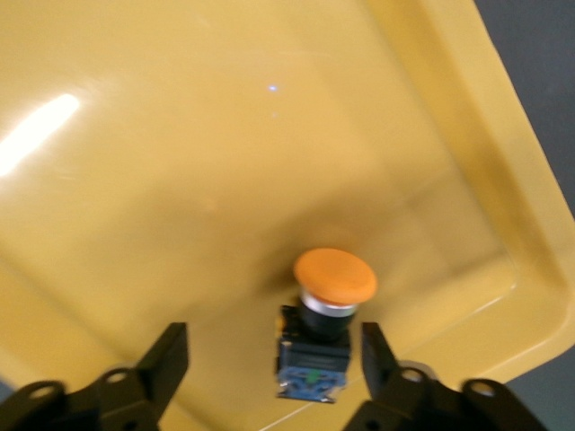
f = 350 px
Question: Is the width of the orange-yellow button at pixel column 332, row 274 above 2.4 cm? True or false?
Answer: true

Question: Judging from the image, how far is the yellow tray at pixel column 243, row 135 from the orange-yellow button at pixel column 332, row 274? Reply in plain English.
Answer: Taking depth into account, the yellow tray at pixel column 243, row 135 and the orange-yellow button at pixel column 332, row 274 are 7.7 cm apart.

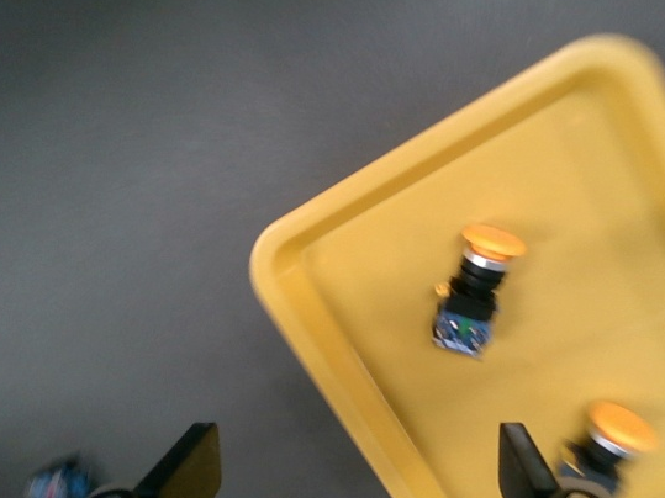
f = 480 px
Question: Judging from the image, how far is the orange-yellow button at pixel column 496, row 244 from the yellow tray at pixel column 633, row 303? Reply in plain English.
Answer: Taking depth into account, the orange-yellow button at pixel column 496, row 244 and the yellow tray at pixel column 633, row 303 are 11.0 cm apart.

